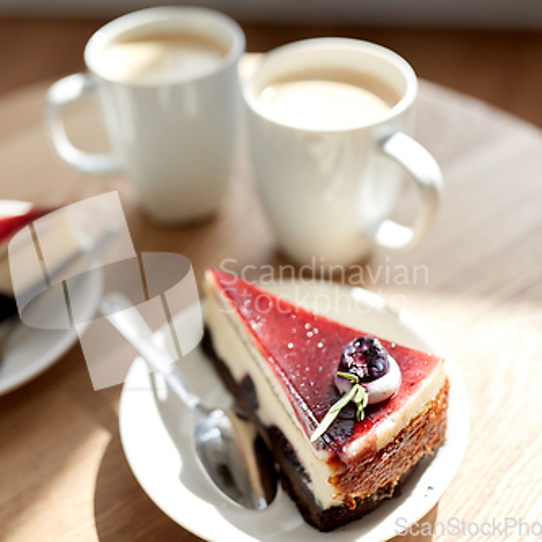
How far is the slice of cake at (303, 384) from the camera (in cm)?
54.7
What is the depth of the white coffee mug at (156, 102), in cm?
67.5
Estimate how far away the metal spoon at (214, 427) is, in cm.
57.4
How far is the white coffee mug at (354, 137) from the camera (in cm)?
63.6
